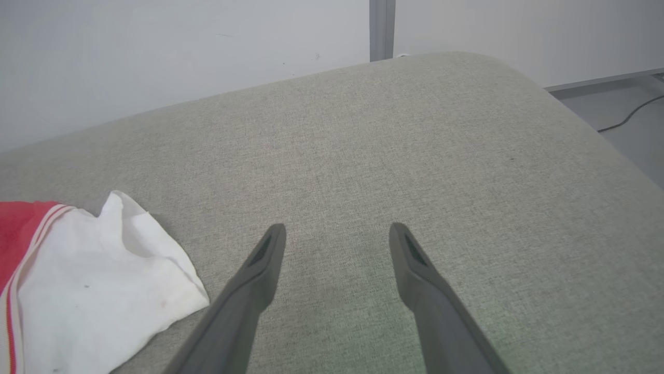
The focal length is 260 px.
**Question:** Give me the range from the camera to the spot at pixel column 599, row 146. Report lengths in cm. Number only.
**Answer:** 21.2

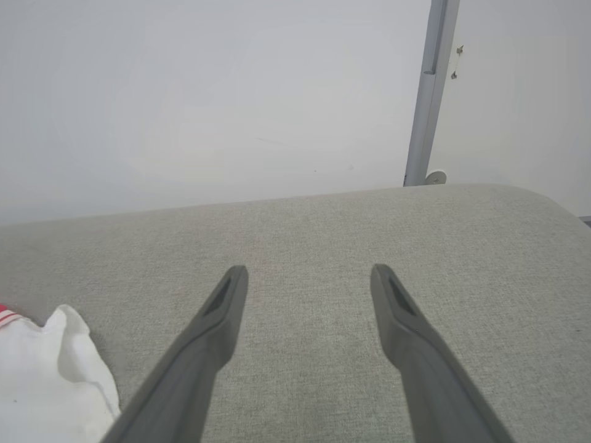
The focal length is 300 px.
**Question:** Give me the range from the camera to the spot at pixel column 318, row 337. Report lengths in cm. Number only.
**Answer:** 23.0

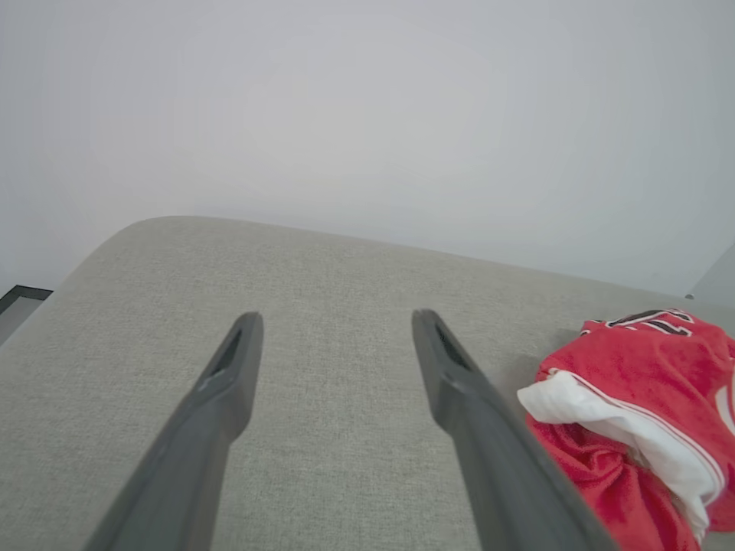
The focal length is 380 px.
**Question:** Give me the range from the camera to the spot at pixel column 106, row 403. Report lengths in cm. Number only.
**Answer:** 24.9

